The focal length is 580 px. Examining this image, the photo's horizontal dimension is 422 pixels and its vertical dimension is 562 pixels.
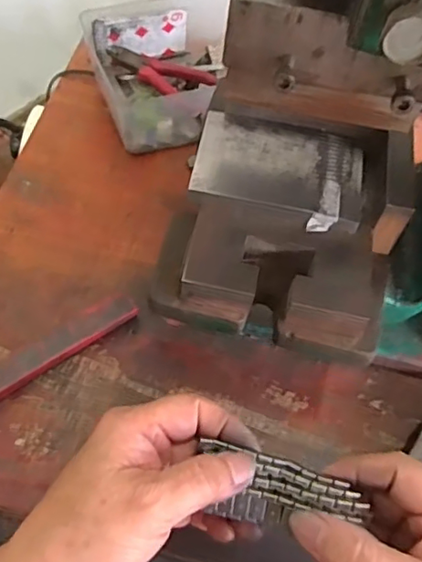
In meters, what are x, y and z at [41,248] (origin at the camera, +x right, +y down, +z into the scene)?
(-0.132, -0.025, 0.443)

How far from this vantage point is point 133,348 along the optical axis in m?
0.402

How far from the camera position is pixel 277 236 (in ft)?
1.113

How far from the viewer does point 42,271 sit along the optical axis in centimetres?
43.3

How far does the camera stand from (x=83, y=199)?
18.74 inches

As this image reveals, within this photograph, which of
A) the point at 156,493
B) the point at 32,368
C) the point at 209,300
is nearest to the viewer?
the point at 156,493

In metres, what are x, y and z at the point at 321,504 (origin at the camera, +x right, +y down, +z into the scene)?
(0.049, 0.101, 0.259)

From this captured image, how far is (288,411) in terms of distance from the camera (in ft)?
1.262

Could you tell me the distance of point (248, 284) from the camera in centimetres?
32.2

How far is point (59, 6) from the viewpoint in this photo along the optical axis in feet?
2.015

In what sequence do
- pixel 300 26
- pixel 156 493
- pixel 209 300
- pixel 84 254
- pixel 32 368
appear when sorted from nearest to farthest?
pixel 156 493
pixel 300 26
pixel 209 300
pixel 32 368
pixel 84 254

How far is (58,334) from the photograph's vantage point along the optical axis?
387 millimetres

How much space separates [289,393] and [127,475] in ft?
0.584

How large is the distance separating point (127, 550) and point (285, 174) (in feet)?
0.735

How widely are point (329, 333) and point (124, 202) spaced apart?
227 mm

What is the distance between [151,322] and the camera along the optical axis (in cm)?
41.7

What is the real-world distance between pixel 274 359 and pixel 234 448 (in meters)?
0.145

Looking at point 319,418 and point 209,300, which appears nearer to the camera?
point 209,300

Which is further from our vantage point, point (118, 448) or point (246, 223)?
point (246, 223)

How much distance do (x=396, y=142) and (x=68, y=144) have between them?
28.5 cm

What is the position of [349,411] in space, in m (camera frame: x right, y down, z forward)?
(0.092, 0.088, 0.391)

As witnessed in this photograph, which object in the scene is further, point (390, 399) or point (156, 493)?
point (390, 399)

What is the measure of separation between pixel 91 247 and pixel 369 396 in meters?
0.233
